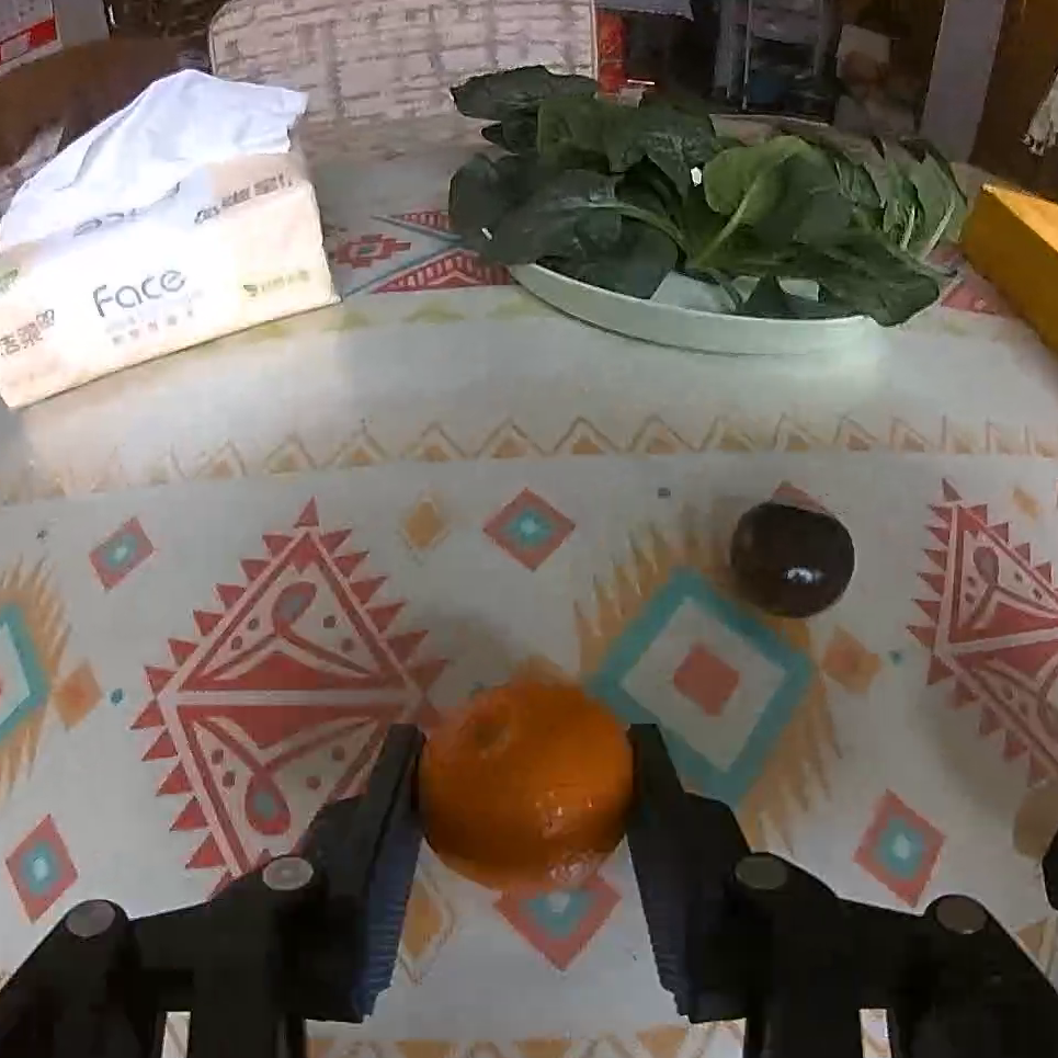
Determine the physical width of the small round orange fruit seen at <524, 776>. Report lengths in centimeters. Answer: 3.4 centimeters.
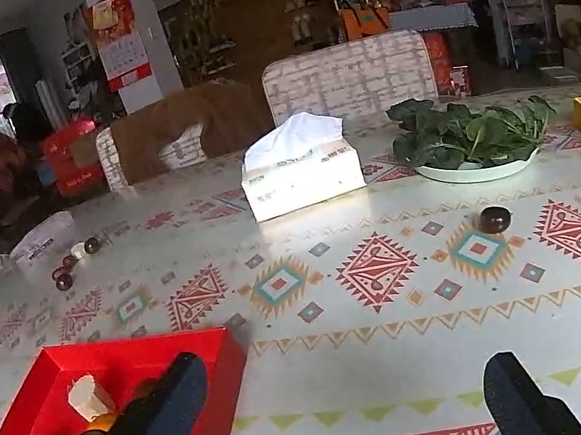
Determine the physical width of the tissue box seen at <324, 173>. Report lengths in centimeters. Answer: 5.7 centimeters.
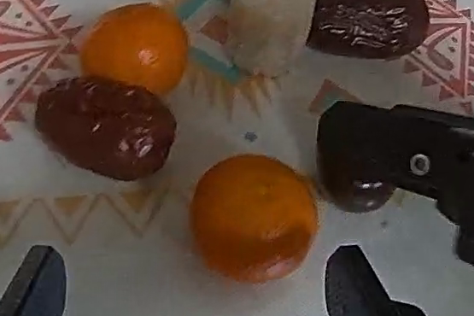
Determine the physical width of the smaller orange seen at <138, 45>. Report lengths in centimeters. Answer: 3.3 centimeters.
